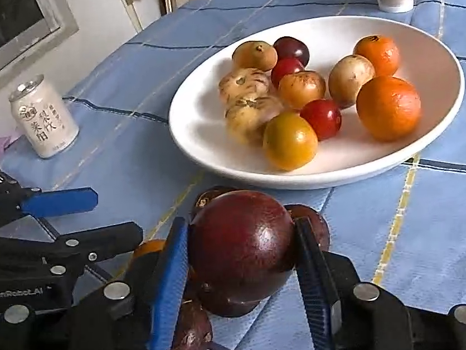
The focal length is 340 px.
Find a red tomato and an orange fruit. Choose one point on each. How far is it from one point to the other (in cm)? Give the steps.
Red tomato: at (323, 113), depth ≈ 24.2 cm
Orange fruit: at (387, 103), depth ≈ 21.4 cm
Difference across the image ≈ 4.0 cm
Depth difference = 24.2 - 21.4 = 2.8 cm
Total distance = √(difference across the image² + depth difference²) = √(4.0² + 2.8²) = 4.9 cm
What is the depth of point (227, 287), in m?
0.10
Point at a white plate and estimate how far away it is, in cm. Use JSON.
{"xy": [350, 156], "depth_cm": 23.6}
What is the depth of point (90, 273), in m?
0.23
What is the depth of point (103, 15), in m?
1.40
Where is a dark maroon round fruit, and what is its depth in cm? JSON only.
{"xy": [289, 47], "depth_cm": 32.8}
